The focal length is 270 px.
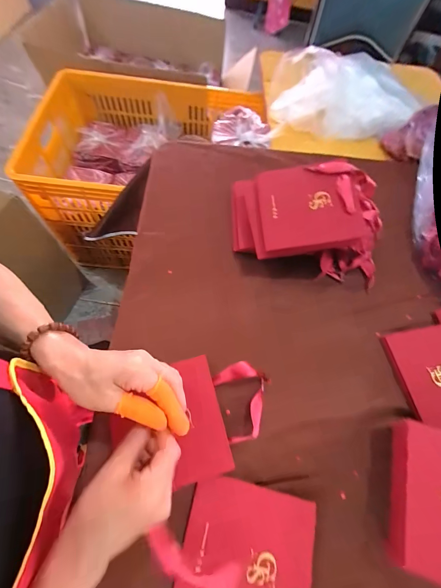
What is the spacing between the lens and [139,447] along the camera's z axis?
9.36 inches

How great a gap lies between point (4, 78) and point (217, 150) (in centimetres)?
175.3

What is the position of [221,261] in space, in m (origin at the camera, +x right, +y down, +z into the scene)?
(0.001, -0.053, 0.438)

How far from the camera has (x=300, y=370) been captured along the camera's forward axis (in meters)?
0.400

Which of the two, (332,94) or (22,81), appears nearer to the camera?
(332,94)

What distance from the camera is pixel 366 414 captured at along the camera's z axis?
0.362m

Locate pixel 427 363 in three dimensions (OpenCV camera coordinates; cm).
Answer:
(30.0, 10.1, 38.5)

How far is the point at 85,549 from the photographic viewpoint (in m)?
0.196

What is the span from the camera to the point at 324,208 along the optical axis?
389mm

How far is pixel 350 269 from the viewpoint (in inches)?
17.53

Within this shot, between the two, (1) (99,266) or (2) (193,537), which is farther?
(1) (99,266)

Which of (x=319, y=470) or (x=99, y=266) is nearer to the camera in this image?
(x=319, y=470)

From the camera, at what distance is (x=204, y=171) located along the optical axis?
52.2 cm

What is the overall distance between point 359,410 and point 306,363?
0.090 metres

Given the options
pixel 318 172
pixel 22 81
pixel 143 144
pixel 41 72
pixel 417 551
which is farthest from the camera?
pixel 22 81

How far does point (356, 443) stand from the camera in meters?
0.348

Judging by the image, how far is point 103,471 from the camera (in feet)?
0.722

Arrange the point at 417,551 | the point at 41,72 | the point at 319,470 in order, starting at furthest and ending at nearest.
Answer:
1. the point at 41,72
2. the point at 319,470
3. the point at 417,551

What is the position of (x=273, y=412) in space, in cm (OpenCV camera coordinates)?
(7.5, 17.0, 38.0)

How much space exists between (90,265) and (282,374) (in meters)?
0.858

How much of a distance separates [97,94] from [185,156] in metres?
0.600

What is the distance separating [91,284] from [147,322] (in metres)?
0.628

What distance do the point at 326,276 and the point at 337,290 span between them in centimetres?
3.0
